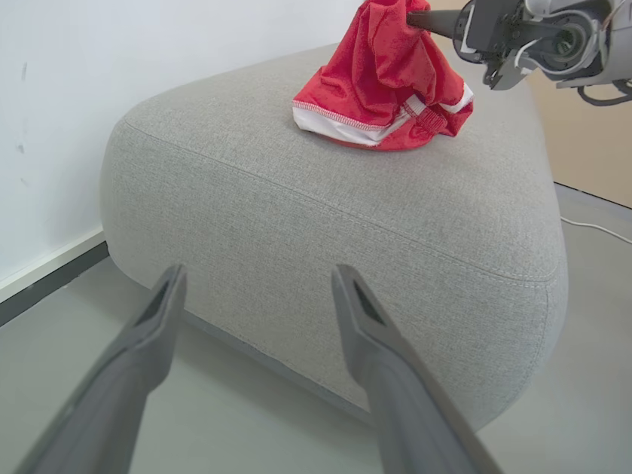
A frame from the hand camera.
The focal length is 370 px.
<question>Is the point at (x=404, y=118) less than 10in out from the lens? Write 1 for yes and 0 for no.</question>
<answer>0</answer>
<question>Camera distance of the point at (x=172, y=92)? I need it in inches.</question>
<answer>18.1in</answer>
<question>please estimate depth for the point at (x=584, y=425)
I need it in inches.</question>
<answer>23.8in</answer>
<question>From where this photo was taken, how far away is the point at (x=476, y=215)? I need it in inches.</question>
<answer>14.6in</answer>
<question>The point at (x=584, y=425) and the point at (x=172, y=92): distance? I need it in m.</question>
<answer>0.792m</answer>
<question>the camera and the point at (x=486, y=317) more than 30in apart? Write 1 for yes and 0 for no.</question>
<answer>0</answer>
